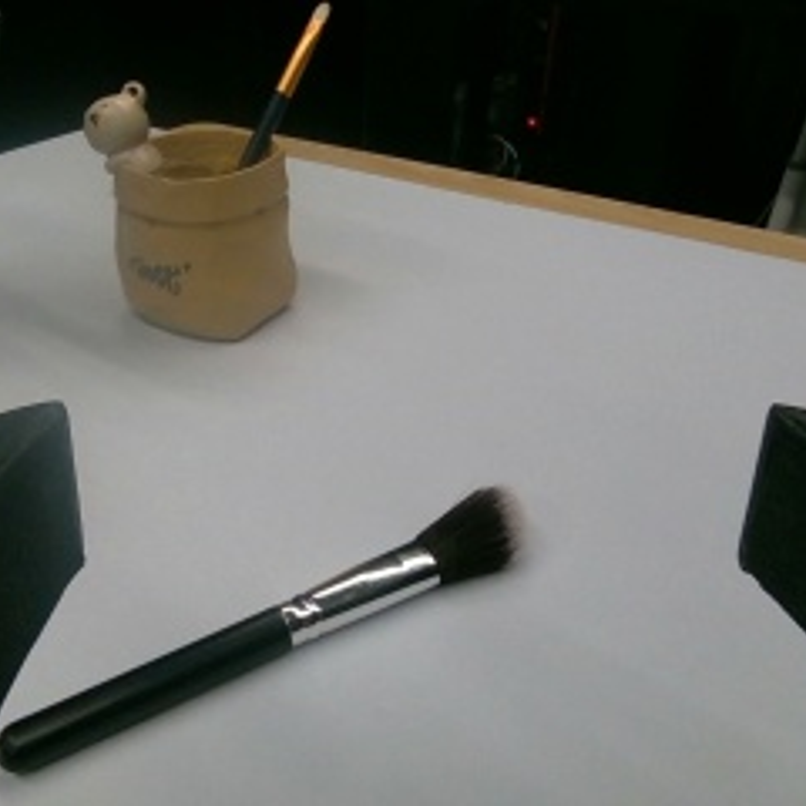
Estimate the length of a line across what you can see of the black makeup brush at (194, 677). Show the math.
Physical span ≈ 14.2 cm
Edges: (9, 770), (507, 521)
Apparent span = sqrt((507 - 9)^2 + (770 - 521)^2) = 557 px
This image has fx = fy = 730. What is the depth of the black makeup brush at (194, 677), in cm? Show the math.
Depth = focal length * physical span / apparent span = 730 * 14.2 / 557 = 18.6 cm
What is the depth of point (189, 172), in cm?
34.9
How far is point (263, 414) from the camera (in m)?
0.290
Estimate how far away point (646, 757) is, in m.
0.171
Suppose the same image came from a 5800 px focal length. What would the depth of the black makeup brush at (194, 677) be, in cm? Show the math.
Depth = focal length * physical span / apparent span = 5800 * 14.2 / 557 = 147.9 cm
